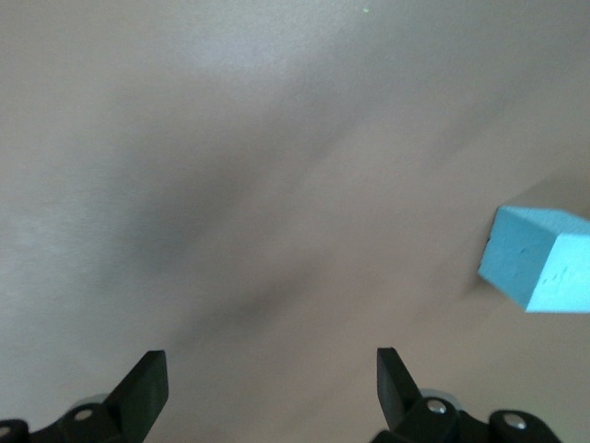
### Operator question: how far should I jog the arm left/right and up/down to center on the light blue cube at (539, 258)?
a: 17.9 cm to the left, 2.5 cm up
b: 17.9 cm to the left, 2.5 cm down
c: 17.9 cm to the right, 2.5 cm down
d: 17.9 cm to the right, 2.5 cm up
d

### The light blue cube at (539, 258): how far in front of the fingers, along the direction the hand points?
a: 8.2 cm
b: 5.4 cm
a

